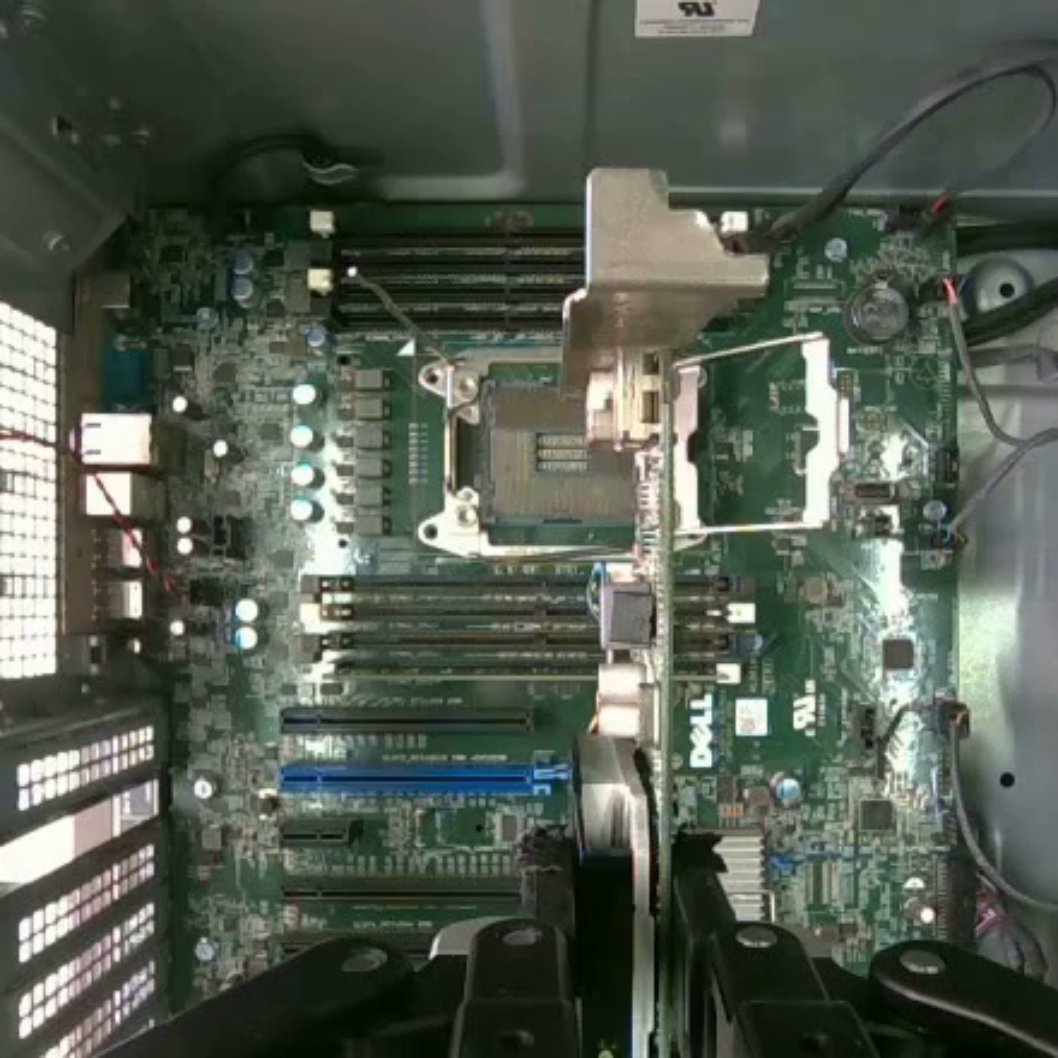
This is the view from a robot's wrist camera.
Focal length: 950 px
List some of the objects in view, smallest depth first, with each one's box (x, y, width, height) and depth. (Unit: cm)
1. blue PCIe slot: [279, 760, 291, 36]; 33.2 cm
2. black RAM slot: [279, 815, 84, 34]; 33.2 cm
3. black RAM slot: [281, 875, 238, 32]; 33.3 cm
4. black RAM slot: [281, 707, 253, 26]; 33.4 cm
5. black RAM slot: [322, 601, 267, 24]; 33.5 cm
6. black RAM slot: [337, 228, 247, 32]; 33.7 cm
7. black RAM slot: [322, 630, 279, 24]; 33.8 cm
8. black RAM slot: [365, 257, 217, 32]; 34.0 cm
9. black RAM slot: [339, 281, 228, 29]; 34.0 cm
10. green motherboard: [106, 204, 851, 801]; 34.1 cm

